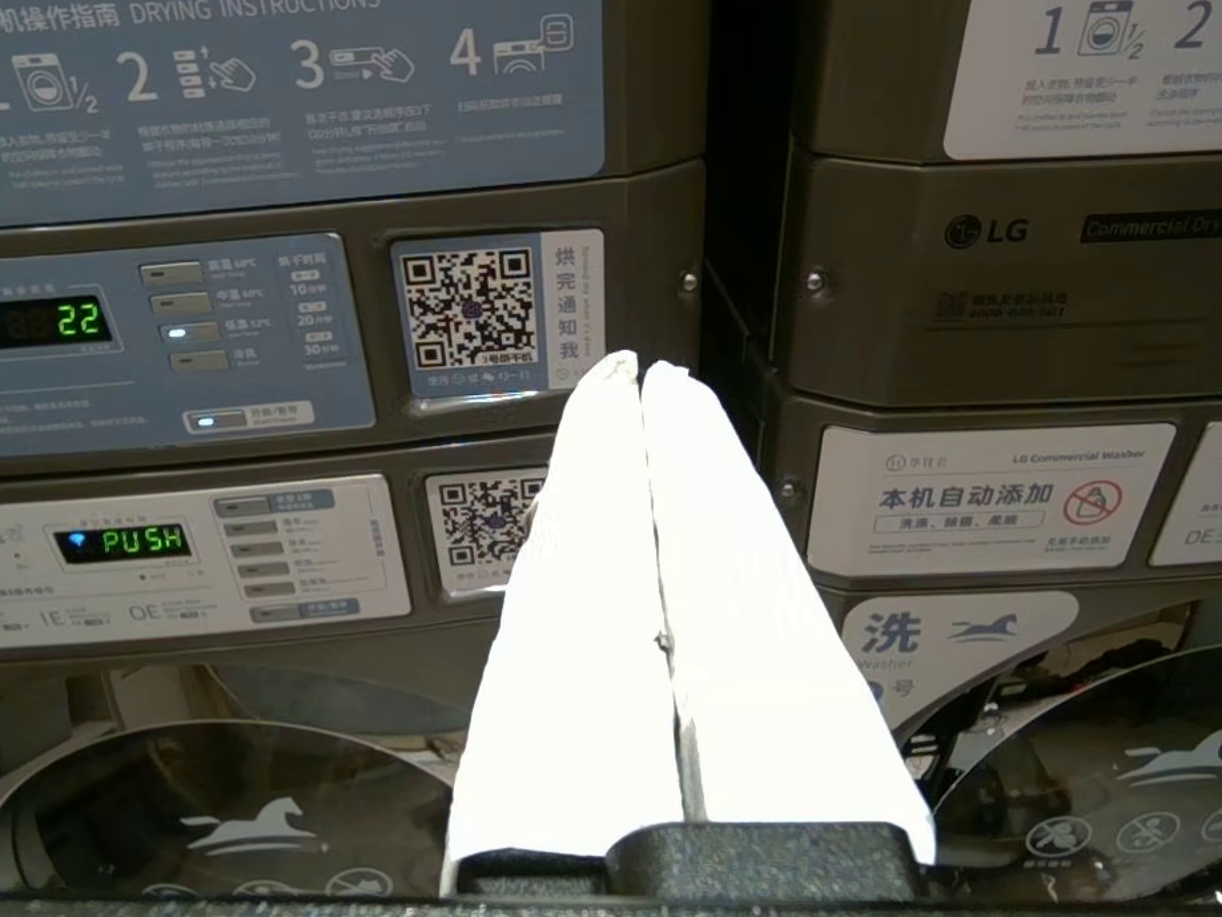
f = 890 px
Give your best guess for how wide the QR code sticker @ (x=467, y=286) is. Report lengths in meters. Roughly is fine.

0.06 m.

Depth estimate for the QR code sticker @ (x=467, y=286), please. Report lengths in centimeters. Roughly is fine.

42 cm.

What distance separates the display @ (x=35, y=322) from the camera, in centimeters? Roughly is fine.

41 cm.

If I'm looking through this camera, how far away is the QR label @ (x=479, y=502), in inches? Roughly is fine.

20 in.

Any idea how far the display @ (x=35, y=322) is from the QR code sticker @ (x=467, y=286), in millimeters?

202 mm.

